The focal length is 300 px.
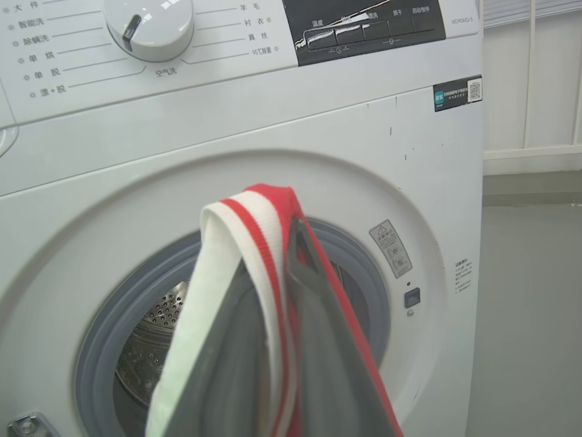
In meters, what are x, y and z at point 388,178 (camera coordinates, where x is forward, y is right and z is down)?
(0.296, 0.096, -0.039)

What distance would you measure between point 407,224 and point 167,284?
0.854 ft

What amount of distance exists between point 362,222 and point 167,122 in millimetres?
213

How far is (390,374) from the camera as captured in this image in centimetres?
43.0

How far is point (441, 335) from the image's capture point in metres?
0.407

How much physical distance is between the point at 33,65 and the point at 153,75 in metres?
0.073

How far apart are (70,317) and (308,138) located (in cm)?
25.7

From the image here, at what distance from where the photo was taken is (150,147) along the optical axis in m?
0.218

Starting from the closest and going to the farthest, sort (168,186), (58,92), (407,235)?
(58,92) → (168,186) → (407,235)

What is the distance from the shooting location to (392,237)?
1.140ft

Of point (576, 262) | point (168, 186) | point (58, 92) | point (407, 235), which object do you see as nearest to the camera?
point (58, 92)

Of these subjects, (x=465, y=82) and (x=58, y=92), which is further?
(x=465, y=82)

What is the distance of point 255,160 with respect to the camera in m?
0.255

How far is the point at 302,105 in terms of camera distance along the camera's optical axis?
24.6 cm

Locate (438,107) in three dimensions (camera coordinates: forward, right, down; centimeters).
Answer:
(29.0, 14.3, -10.8)

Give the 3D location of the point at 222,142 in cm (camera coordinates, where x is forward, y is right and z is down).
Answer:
(23.2, -5.4, -5.9)

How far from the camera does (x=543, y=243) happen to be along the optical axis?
46.49 inches

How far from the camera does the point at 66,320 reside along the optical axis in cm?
25.4

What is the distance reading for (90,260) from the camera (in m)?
0.244

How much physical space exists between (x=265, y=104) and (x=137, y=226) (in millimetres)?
146

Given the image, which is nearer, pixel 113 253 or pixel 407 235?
pixel 113 253

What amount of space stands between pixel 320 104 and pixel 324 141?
0.031 m

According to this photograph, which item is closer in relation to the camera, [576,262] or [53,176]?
[53,176]
